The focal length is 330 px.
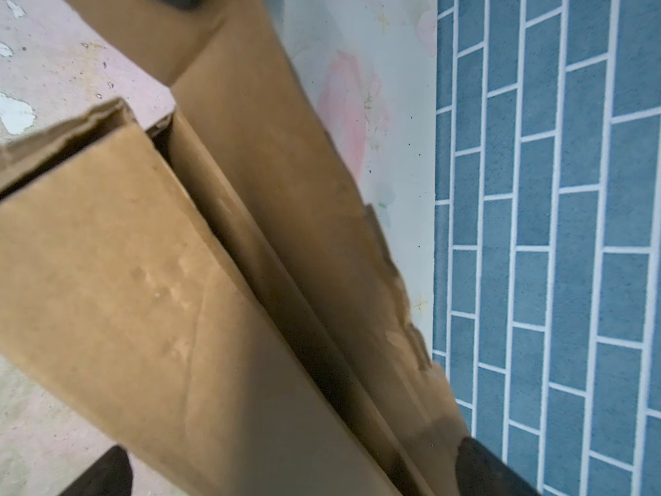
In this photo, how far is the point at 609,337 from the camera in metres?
0.40

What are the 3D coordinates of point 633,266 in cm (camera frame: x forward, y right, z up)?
(38.4, 30.8, -1.9)

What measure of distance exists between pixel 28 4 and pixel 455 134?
1.598 feet

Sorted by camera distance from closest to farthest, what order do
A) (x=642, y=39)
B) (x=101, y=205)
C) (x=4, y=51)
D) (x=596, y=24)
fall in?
(x=101, y=205) → (x=4, y=51) → (x=642, y=39) → (x=596, y=24)

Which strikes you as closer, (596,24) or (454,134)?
(596,24)

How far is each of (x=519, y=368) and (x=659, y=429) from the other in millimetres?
127

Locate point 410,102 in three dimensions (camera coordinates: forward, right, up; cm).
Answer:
(44.9, 9.8, 17.2)

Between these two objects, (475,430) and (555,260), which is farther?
(475,430)

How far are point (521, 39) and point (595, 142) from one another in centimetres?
15.0

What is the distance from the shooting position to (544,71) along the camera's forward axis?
0.44 m

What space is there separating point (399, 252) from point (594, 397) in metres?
0.26

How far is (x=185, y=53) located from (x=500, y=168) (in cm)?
48.2

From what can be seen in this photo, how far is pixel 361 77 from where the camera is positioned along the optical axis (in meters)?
0.39

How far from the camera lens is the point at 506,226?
0.47 meters

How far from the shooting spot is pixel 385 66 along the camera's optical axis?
1.353ft

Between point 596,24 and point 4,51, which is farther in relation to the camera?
point 596,24

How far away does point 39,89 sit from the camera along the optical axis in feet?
0.59

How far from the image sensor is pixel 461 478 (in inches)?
3.55

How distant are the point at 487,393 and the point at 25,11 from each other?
0.59 m

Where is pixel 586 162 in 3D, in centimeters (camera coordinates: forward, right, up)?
(41.0, 27.7, 8.7)

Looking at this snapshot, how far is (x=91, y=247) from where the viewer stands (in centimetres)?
6.0

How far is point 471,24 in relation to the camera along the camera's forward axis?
1.629ft

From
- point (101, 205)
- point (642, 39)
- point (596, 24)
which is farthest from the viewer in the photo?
point (596, 24)
